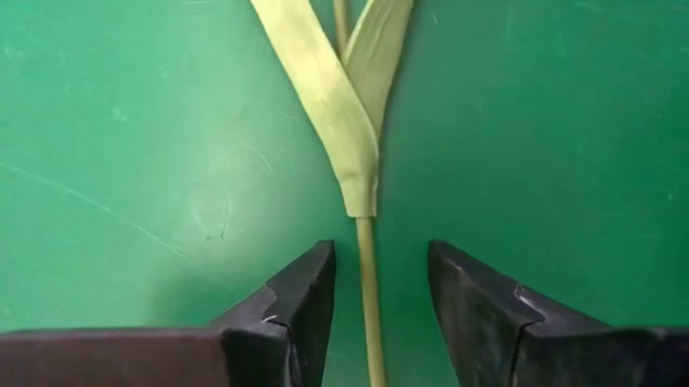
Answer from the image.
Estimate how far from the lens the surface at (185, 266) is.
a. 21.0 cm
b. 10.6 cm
b

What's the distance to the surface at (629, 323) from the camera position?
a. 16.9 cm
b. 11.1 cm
b

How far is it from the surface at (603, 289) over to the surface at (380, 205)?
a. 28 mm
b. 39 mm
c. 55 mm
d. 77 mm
d

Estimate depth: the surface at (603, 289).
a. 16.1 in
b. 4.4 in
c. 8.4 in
b

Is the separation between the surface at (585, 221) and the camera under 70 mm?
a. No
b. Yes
a

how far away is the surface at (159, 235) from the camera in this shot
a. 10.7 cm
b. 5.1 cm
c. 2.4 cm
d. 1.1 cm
a

